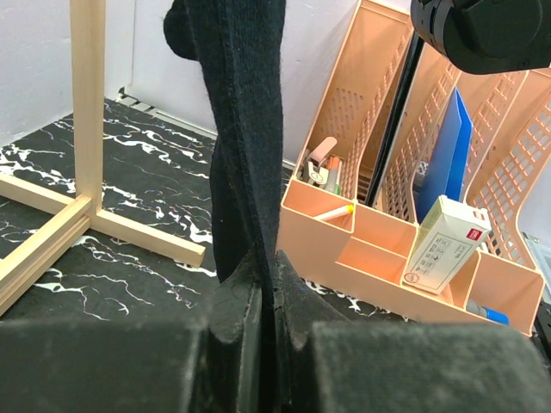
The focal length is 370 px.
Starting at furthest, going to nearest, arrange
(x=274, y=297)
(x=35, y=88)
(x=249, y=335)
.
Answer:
(x=35, y=88), (x=274, y=297), (x=249, y=335)

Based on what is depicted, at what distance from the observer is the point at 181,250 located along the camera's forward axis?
409 mm

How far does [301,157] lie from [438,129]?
0.208 metres

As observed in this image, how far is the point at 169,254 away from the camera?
1.354ft

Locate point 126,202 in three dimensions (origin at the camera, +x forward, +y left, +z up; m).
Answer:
(0.467, 0.188, 0.005)

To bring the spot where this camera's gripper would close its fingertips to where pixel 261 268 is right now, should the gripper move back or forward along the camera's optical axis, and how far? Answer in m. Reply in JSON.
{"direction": "back", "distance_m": 0.050}

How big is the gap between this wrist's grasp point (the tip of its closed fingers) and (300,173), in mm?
476

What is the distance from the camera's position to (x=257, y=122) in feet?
0.295

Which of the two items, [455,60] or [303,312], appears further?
[455,60]

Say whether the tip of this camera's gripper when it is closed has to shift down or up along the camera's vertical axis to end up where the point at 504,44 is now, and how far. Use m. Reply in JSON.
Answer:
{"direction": "up", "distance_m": 0.106}

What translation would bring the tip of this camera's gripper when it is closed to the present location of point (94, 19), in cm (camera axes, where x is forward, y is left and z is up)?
(14.1, 13.9, 16.6)

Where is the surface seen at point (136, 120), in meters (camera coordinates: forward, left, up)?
(0.634, 0.238, 0.148)

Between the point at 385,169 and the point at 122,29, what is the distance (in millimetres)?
525

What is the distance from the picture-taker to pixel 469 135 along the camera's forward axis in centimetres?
40.4

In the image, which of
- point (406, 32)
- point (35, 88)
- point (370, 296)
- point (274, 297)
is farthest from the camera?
point (406, 32)

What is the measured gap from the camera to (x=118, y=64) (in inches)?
26.65

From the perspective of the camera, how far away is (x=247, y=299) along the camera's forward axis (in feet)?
0.294

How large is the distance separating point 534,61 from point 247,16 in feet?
0.681

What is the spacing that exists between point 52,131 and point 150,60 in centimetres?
24.4

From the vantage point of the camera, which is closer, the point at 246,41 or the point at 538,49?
the point at 246,41

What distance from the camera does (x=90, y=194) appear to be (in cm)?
38.9

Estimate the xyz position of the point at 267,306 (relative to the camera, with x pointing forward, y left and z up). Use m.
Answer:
(0.096, 0.002, -0.026)

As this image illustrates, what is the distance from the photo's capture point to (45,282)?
1.144ft

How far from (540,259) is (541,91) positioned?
29.2cm

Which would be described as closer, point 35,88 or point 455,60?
point 455,60

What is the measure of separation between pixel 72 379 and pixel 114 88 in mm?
754

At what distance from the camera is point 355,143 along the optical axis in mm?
642
